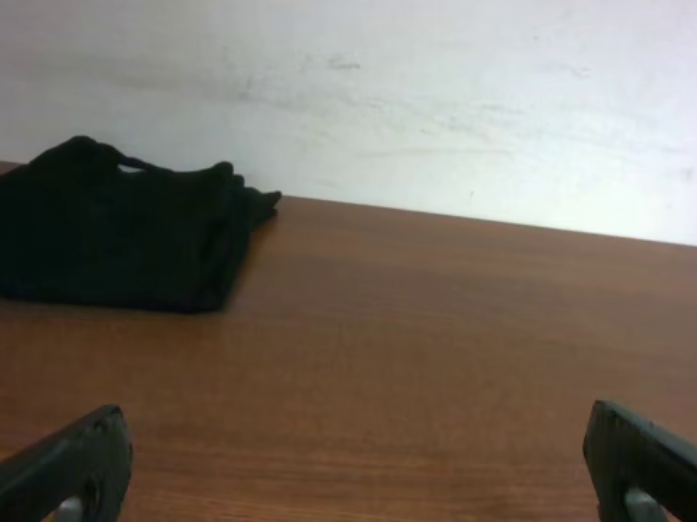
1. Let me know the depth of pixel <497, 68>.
539mm
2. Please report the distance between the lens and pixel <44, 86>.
570mm
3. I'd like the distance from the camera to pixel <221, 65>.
550mm
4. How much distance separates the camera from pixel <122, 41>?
541mm
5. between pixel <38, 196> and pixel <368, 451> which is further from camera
pixel <38, 196>
